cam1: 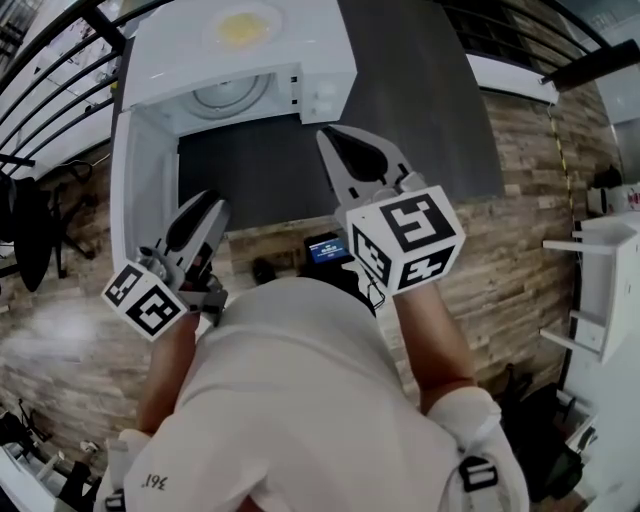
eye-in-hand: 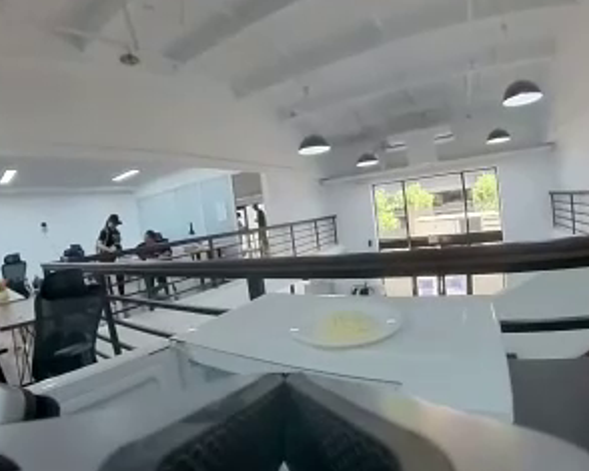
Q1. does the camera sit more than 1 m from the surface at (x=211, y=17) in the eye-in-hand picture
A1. Yes.

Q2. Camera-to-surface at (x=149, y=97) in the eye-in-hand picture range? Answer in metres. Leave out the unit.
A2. 3.92

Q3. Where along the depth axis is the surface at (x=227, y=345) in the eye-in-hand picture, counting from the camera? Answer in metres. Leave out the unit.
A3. 0.39

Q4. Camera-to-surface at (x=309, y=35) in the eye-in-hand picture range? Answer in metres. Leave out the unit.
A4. 3.90

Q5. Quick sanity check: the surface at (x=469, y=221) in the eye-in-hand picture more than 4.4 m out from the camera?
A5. Yes.

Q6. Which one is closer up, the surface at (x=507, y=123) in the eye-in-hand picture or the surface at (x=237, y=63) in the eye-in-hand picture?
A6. surface at (x=237, y=63) in the eye-in-hand picture

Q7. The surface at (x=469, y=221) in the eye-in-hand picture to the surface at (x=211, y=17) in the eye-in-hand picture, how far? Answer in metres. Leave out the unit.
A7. 6.10

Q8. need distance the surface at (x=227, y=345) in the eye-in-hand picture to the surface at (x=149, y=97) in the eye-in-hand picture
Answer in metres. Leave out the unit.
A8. 4.61

